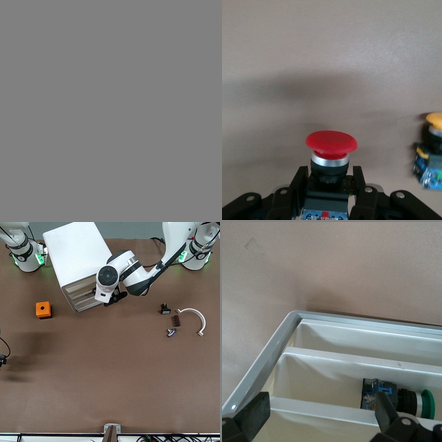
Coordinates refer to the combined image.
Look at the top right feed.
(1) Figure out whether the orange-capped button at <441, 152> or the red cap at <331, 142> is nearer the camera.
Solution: The red cap
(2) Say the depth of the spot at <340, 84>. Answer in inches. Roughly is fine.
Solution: Around 7 in
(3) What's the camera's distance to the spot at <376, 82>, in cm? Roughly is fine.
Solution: Around 19 cm
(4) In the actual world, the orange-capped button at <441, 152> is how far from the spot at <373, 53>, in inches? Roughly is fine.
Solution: Around 5 in
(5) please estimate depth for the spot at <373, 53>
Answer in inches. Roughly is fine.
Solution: Around 7 in
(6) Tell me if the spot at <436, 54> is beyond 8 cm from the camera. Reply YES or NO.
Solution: YES
